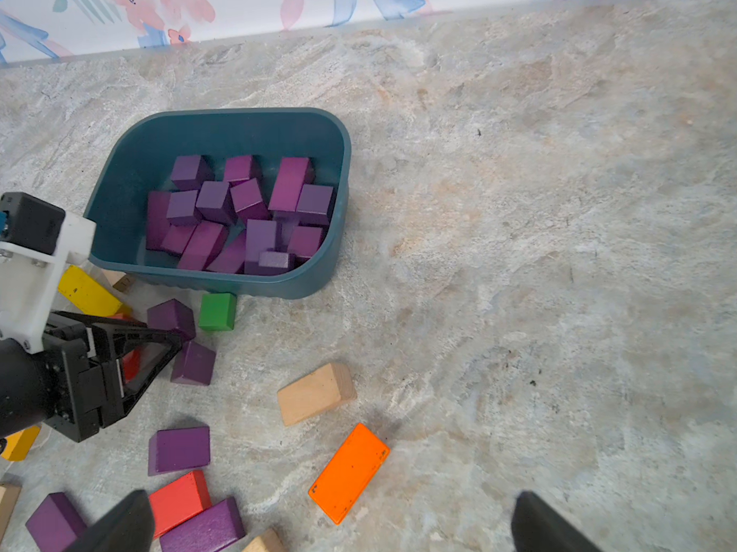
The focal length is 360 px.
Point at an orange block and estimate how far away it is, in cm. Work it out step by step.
Position in the image: (348, 473)
Edges: (330, 460), (366, 486)
Size in pixels = √((366 - 330)² + (486 - 460)²) = 44 px
Real size ≈ 3.1 cm
Distance from the camera = focal length · real size / size in pixels = 360 · 3.1 / 44 = 25.4 cm
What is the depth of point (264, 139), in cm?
36.0
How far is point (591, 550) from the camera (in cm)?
7.1
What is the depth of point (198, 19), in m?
0.472
